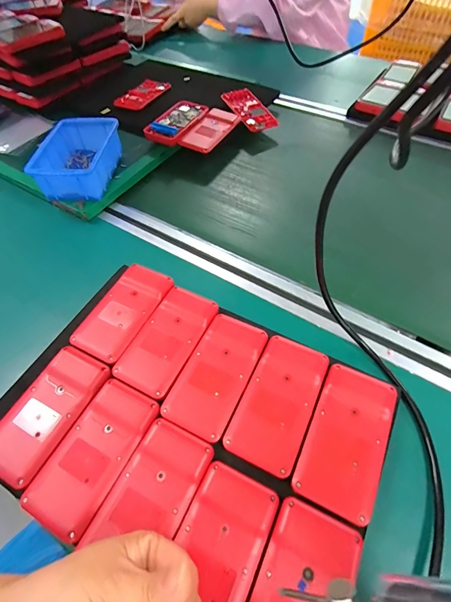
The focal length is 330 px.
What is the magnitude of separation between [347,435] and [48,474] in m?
0.257

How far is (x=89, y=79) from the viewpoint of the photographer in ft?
2.287

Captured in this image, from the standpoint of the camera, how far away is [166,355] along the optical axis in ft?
1.094

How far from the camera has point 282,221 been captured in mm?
489

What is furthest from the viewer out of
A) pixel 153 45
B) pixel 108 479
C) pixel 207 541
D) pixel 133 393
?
pixel 153 45

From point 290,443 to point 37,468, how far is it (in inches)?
8.55

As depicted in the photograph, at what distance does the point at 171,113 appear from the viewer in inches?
23.16

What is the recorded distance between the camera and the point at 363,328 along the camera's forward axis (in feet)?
1.194

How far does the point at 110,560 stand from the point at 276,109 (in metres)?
0.735

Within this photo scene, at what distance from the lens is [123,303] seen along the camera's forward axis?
37.3 centimetres

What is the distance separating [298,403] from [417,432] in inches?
4.46

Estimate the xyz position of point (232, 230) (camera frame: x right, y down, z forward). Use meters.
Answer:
(0.009, -0.101, 0.473)

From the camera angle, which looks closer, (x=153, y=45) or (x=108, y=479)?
(x=108, y=479)

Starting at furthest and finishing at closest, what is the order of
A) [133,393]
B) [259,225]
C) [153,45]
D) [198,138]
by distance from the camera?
1. [153,45]
2. [198,138]
3. [259,225]
4. [133,393]

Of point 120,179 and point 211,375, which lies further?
point 120,179

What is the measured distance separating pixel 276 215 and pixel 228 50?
822 mm

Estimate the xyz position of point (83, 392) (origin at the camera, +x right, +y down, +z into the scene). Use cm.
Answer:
(-13.6, 8.7, 31.4)

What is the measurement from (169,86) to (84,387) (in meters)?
0.636

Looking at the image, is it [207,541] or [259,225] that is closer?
[207,541]

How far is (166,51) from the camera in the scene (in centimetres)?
92.8

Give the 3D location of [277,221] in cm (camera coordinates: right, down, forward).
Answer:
(7.8, -11.8, 48.8)

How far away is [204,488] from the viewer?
0.865 feet

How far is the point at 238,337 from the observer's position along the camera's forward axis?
0.340 metres
